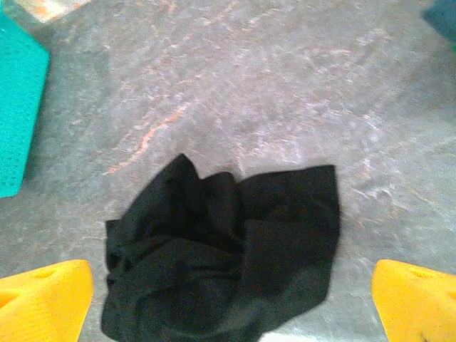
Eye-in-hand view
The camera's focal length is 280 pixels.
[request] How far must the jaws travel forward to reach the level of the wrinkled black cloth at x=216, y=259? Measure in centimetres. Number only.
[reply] 10.9
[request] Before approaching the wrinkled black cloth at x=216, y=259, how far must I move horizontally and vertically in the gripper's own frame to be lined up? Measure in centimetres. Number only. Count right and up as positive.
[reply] [-1.3, -10.0]
